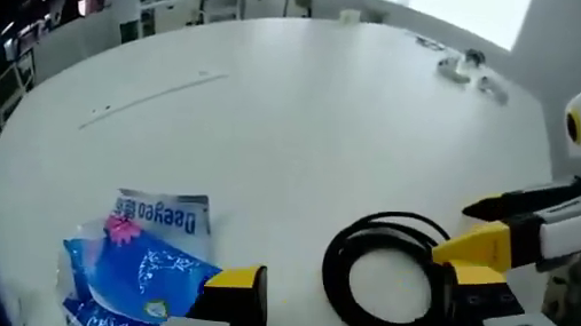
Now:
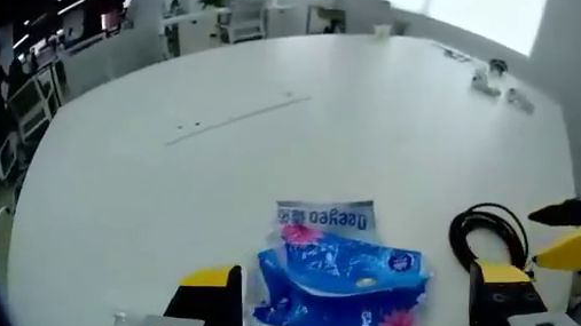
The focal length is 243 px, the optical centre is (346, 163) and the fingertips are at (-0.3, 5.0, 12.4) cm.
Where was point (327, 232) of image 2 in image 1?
[145, 231]
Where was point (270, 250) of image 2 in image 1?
[78, 240]
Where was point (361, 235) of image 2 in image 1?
[185, 239]
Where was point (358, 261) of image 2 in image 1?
[160, 273]
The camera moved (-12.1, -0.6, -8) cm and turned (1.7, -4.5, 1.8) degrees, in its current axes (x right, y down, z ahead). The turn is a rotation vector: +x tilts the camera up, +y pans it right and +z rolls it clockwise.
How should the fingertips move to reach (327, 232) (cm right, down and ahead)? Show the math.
In image 1: (145, 231)
Lens distortion: too large to triangulate
Depth by eye ~ 22.2 cm
Right of the camera ~ -1.8 cm
Down from the camera ~ 6.6 cm
From the fingertips = (right, down, depth) - fingertips = (-1.8, 6.6, 22.2) - (-0.3, 5.0, 12.4) = (-1.5, 1.6, 9.8) cm
Between the fingers? no
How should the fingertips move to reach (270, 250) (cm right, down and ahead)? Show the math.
In image 1: (78, 240)
Lens distortion: too large to triangulate
Depth by eye ~ 17.3 cm
Right of the camera ~ -5.9 cm
Down from the camera ~ 6.8 cm
From the fingertips = (right, down, depth) - fingertips = (-5.9, 6.8, 17.3) - (-0.3, 5.0, 12.4) = (-5.6, 1.8, 4.9) cm
Between the fingers? no
